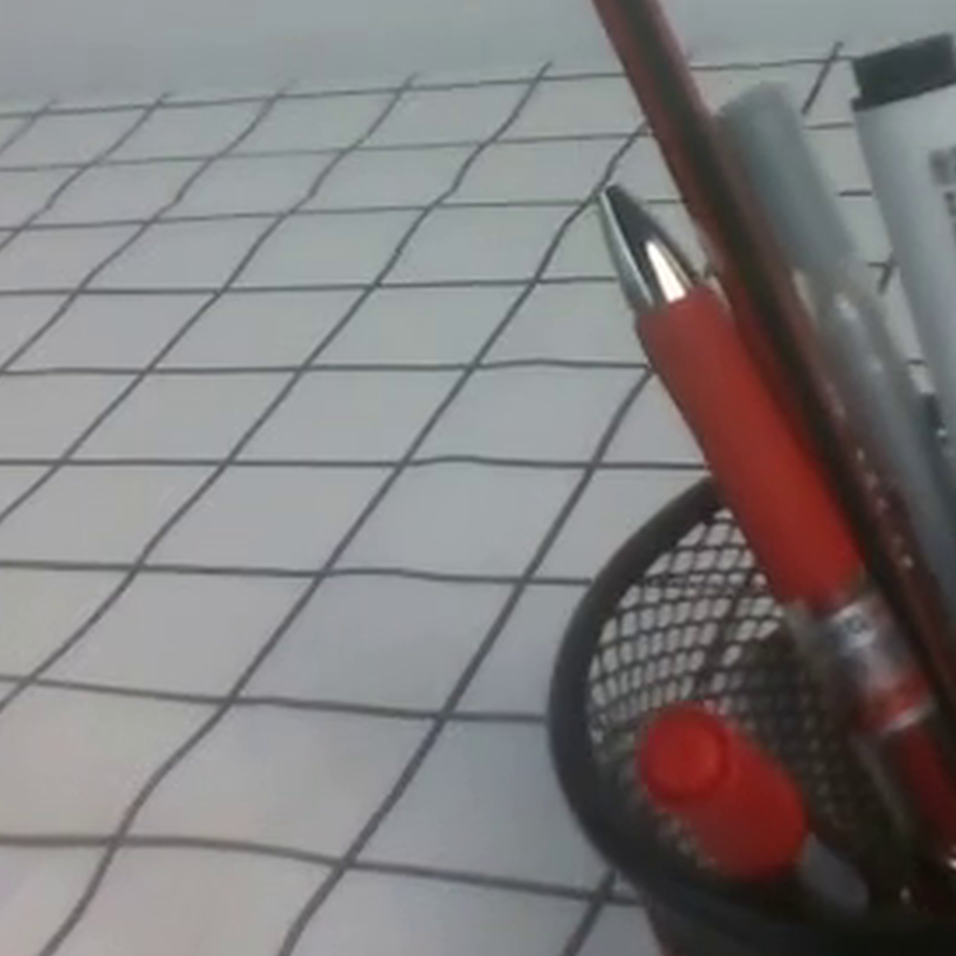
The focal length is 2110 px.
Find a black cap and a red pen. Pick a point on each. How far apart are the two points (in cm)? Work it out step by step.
Black cap: at (919, 68), depth ~ 24.4 cm
Red pen: at (786, 513), depth ~ 25.0 cm
Gap in the image plane ~ 5.4 cm
Depth gap = 25.0 - 24.4 = 0.6 cm
Distance = sqrt(gap in the image plane**2 + depth gap**2) = sqrt(5.4**2 + 0.6**2) = 5.4 cm
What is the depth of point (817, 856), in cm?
20.2
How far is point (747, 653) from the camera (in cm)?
26.1
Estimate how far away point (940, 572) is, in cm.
25.5
